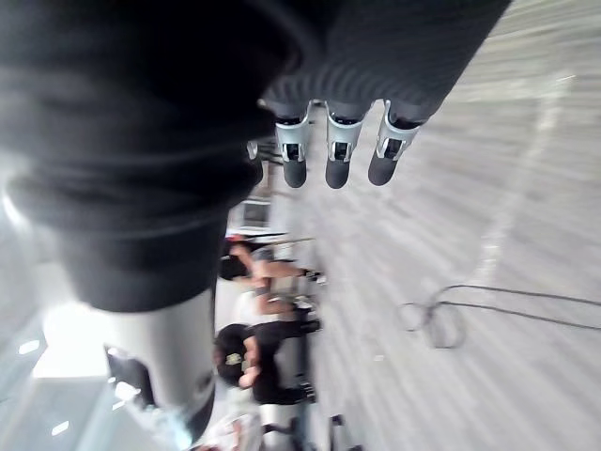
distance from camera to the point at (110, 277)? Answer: roughly 6.5 cm
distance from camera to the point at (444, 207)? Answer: roughly 88.7 cm
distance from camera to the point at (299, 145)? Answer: roughly 14.6 cm
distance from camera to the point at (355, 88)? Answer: roughly 7.5 cm
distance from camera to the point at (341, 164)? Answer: roughly 15.6 cm
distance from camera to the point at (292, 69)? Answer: roughly 6.1 cm
